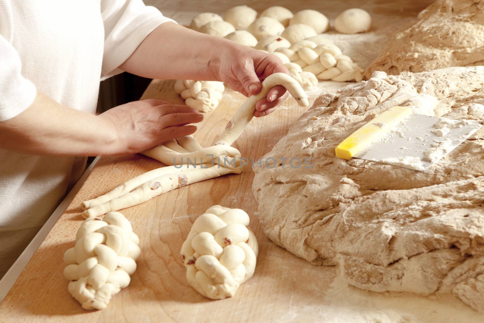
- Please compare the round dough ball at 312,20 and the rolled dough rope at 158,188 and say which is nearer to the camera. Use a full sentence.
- In the comparison between the round dough ball at 312,20 and the rolled dough rope at 158,188, the closer to the camera is the rolled dough rope.
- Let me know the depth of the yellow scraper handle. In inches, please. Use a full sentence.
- Along the camera's viewing axis, the yellow scraper handle is 38.7 inches out.
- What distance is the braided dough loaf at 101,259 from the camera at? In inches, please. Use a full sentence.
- In camera coordinates, the braided dough loaf at 101,259 has a depth of 34.0 inches.
